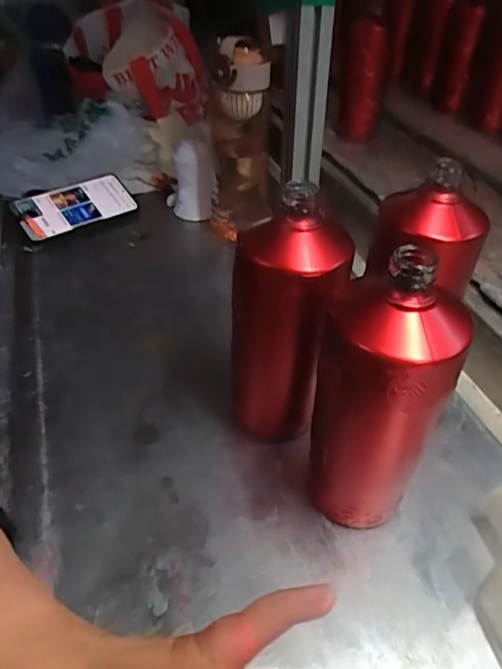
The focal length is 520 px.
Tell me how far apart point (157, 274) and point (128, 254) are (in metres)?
0.07

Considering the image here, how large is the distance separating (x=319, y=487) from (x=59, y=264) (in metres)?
0.41

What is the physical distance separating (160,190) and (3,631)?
659mm

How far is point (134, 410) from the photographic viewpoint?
1.488 feet

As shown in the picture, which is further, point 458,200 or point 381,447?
point 458,200

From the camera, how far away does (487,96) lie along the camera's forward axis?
42.27 inches

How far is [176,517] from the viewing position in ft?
1.27

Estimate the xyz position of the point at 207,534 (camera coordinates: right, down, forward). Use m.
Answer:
(-0.031, 0.145, 0.379)

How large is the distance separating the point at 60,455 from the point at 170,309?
0.688 feet

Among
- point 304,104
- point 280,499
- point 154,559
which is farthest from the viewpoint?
point 304,104

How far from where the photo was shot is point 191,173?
70.0cm

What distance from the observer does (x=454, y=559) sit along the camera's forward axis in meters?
0.38

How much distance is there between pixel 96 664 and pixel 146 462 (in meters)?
0.22

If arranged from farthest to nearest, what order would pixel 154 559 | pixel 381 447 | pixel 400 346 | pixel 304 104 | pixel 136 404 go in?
1. pixel 304 104
2. pixel 136 404
3. pixel 154 559
4. pixel 381 447
5. pixel 400 346

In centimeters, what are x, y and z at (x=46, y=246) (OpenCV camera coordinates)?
(-26.1, -11.2, 66.5)

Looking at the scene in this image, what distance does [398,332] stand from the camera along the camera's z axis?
0.28 metres

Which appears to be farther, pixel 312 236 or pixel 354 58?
pixel 354 58

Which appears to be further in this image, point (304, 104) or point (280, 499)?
point (304, 104)

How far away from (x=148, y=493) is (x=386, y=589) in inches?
7.25

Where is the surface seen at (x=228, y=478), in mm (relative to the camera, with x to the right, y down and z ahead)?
(-18, 114, 413)

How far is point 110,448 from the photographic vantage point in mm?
426

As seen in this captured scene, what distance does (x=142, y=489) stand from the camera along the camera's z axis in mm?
401

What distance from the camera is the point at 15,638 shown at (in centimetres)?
20.3
